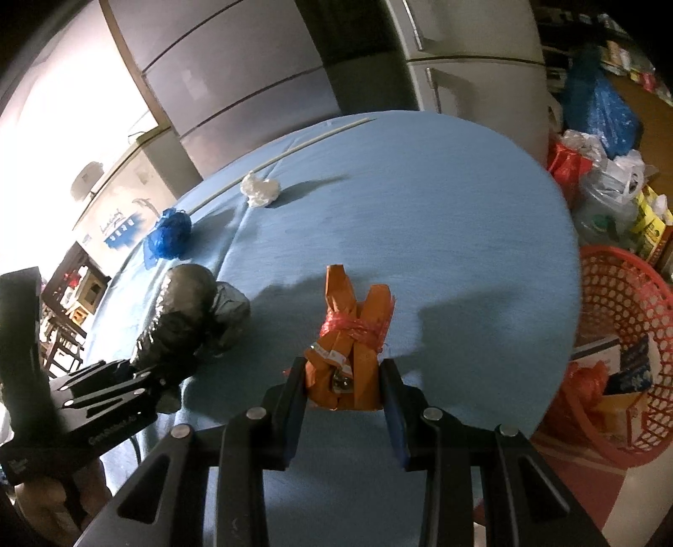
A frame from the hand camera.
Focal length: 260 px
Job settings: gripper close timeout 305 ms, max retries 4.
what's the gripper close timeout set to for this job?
305 ms

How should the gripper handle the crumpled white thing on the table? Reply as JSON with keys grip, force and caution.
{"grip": "pinch from both sides", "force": "light", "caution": "it looks soft and may squash, so close slowly"}

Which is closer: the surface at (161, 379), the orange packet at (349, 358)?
The orange packet at (349, 358)

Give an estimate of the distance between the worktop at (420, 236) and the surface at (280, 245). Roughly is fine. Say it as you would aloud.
Fourteen centimetres

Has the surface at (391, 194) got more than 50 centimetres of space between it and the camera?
No

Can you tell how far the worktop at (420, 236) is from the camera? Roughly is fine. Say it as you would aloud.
Twenty-one centimetres

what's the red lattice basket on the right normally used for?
It's normally used for holding or carrying loose household items.

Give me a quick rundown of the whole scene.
A black two-fingered gripper is at an orange bundle tied with a red band, over a table with a blue cloth. Also on the table are a blue crumpled bundle, a white crumpled one, a dark shiny wrapped one and a long thin rod. Behind and to the right are grey cabinet-like doors, a red basket and some plastic bags.

